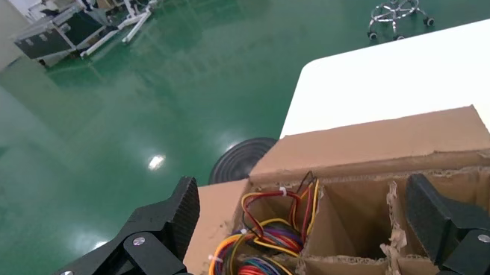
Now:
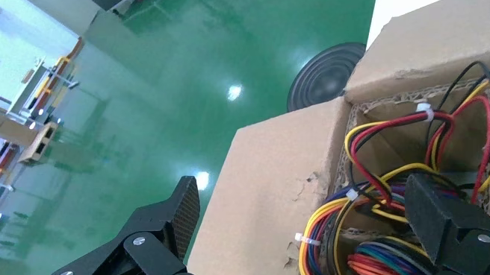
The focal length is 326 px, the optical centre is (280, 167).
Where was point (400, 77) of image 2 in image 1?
[279, 173]
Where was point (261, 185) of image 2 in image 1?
hidden
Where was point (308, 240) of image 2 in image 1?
[216, 258]
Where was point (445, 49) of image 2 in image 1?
[303, 161]
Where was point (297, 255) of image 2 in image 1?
[208, 269]
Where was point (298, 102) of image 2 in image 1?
[219, 178]
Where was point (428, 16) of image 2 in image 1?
[301, 141]
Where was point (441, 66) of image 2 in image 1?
[299, 170]
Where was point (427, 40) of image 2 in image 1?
[296, 155]
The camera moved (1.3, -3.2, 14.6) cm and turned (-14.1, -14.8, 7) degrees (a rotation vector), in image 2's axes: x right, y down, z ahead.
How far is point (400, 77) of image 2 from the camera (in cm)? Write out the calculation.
In image 1: (279, 173)
Lens distortion: small
Without the rotation = (279, 173) rotated by (14.1, 14.8, -7) degrees = (362, 85)
Parallax in x = 362 - 400 = -38 px
Pixels from centre = 362 - 280 = 82 px
Depth = (focal length * move right - pixels from centre * move ahead) / parallax = (326 * 1.3 - 82 * 14.6) / (-38) = (423.8 - 1197.2) / (-38) = -773.4 / (-38) = 20.4 cm
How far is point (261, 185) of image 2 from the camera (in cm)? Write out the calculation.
In image 1: hidden, so can't triangulate
Depth by eye ≈ 25.2 cm
